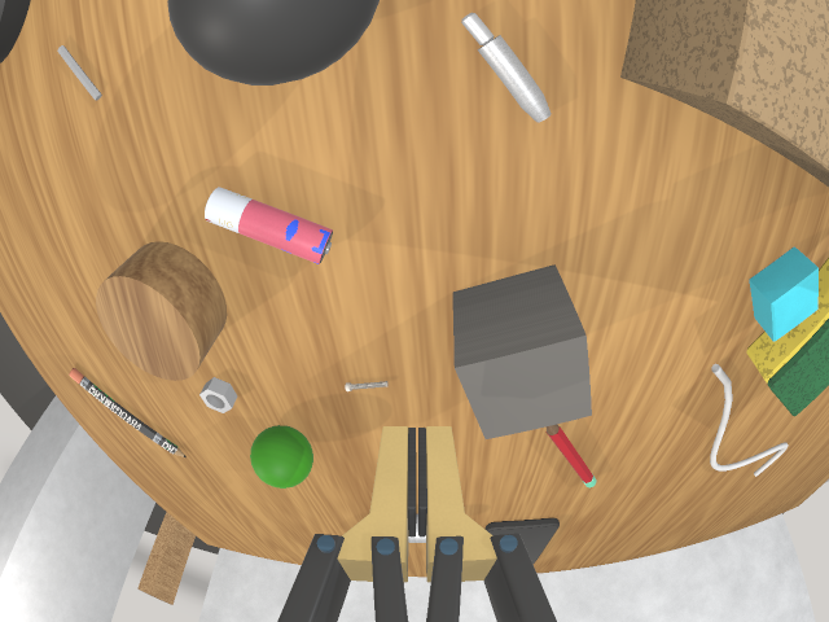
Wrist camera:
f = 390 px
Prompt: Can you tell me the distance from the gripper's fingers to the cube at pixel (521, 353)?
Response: Looks like 4.7cm.

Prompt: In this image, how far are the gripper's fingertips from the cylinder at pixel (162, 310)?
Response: The gap is 11.7cm.

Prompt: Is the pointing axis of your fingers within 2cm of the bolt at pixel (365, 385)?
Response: no

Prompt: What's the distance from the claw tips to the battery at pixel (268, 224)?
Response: I estimate 9.5cm.

